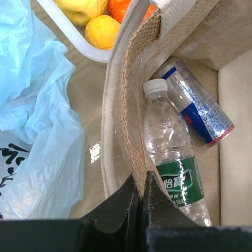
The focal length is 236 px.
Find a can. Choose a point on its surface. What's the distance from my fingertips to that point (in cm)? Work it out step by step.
Where the fingertips would meet: at (144, 175), depth ≈ 14.8 cm
Can: at (197, 107), depth ≈ 33.1 cm
Ahead = object depth − fingertip depth = 33.1 − 14.8 = 18.3 cm
Right of the fingertips ≈ 6.4 cm
Down from the fingertips ≈ -6.5 cm
Distance = √(ahead² + right² + down²) = √(18.3² + 6.4² + (-6.5)²) = 20.4 cm
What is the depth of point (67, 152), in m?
0.210
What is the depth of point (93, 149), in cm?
33.3
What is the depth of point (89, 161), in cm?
32.8
